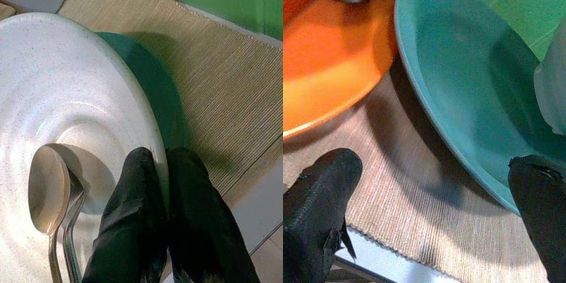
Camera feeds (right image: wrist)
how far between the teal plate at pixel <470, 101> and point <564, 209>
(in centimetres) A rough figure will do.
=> around 14 centimetres
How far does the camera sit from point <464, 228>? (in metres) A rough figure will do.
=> around 0.15 metres
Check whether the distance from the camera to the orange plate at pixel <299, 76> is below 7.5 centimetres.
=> no
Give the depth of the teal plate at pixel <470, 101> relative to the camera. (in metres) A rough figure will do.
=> around 0.20 metres
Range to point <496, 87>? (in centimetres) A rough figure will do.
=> around 24 centimetres
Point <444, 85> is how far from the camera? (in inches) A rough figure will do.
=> around 7 inches
